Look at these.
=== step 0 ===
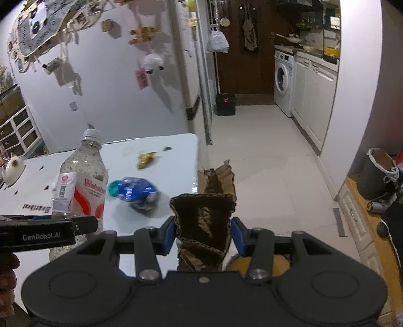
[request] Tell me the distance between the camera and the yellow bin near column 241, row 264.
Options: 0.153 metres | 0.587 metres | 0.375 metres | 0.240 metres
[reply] 0.587 metres
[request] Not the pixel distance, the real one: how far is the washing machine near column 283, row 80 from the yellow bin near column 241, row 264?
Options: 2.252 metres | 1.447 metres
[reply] 2.252 metres
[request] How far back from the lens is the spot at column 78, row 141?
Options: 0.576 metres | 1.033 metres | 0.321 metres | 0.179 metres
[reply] 1.033 metres
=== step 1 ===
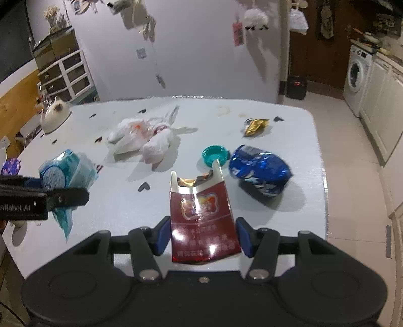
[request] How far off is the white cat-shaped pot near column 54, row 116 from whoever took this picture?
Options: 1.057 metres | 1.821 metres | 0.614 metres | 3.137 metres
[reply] 0.614 metres
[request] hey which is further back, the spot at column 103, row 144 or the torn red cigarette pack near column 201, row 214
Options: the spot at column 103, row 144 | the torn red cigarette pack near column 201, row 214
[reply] the spot at column 103, row 144
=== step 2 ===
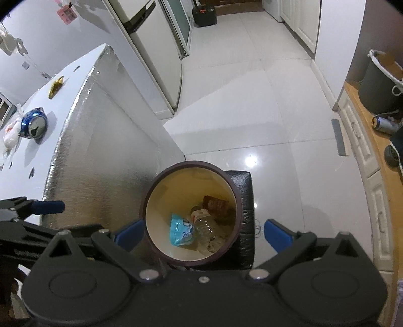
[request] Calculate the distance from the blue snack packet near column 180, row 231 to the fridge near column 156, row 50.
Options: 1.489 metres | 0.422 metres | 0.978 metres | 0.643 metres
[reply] 0.978 metres
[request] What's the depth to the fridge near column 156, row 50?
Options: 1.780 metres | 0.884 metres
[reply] 0.884 metres
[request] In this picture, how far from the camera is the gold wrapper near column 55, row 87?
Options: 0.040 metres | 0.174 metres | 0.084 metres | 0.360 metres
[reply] 0.360 metres
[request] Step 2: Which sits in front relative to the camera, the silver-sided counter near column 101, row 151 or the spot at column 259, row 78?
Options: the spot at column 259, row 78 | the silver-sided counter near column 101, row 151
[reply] the silver-sided counter near column 101, row 151
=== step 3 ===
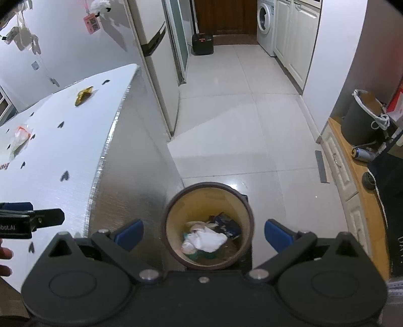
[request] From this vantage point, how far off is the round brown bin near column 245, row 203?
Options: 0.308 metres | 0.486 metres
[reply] 0.486 metres
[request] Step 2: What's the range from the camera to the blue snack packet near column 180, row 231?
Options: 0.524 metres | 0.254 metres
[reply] 0.524 metres
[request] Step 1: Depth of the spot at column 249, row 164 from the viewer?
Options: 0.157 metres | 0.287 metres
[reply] 0.287 metres
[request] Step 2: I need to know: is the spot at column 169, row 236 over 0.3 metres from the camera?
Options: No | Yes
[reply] Yes
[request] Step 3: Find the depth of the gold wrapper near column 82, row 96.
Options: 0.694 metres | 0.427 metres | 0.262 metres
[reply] 0.427 metres
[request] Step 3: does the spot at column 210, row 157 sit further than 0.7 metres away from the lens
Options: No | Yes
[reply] Yes
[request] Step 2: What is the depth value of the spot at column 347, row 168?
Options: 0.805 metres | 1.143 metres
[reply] 0.805 metres
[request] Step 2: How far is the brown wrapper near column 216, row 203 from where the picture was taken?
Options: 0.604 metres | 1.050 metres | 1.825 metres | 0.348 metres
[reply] 0.604 metres
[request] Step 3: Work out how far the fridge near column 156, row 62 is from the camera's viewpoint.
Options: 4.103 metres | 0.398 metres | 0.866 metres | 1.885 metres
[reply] 0.866 metres
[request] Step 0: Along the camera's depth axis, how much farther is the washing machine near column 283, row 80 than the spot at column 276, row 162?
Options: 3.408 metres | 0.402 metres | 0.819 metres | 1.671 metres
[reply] 0.402 metres
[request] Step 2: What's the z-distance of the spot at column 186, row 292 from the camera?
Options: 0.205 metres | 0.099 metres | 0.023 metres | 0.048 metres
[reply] 0.048 metres
